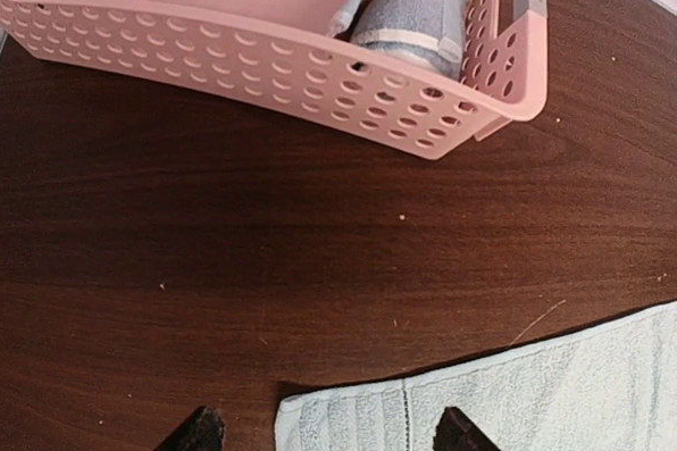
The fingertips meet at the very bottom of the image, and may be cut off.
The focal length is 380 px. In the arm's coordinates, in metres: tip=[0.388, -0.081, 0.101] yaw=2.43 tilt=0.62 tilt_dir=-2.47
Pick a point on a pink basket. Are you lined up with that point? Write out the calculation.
Pink basket: at (77, 5)
Spot straight below the gripper: (302, 370)
Offset right in the picture ≈ -0.099 m
Offset up in the picture ≈ 0.143 m
Picture right, in the arm's axes = (cos(yaw), sin(yaw)) = (cos(2.43), sin(2.43)) = (-0.757, 0.653)
Picture up, in the arm's axes = (-sin(yaw), cos(yaw)) = (-0.653, -0.757)
Move = offset right × picture right + offset up × picture up = -0.099 × (-0.757, 0.653) + 0.143 × (-0.653, -0.757) = (-0.018, -0.173) m
New position = tip + move = (0.388, -0.081) + (-0.018, -0.173) = (0.370, -0.254) m
Length of the move = √((-0.018)² + (-0.173)²) = 0.174 m
Lined up (within 0.02 m)? 0.174 ≥ 0.02, so no
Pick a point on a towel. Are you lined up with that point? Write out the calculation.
Towel: at (579, 407)
Spot straight below the gripper: (302, 370)
Offset right in the picture ≈ 0.184 m
Offset up in the picture ≈ -0.043 m
Picture right, in the arm's axes = (cos(yaw), sin(yaw)) = (cos(2.43), sin(2.43)) = (-0.757, 0.653)
Picture up, in the arm's axes = (-sin(yaw), cos(yaw)) = (-0.653, -0.757)
Move = offset right × picture right + offset up × picture up = 0.184 × (-0.757, 0.653) + (-0.043) × (-0.653, -0.757) = (-0.111, 0.153) m
New position = tip + move = (0.388, -0.081) + (-0.111, 0.153) = (0.277, 0.072) m
Length of the move = √((-0.111)² + 0.153²) = 0.189 m
Lined up (within 0.02 m)? 0.189 ≥ 0.02, so no
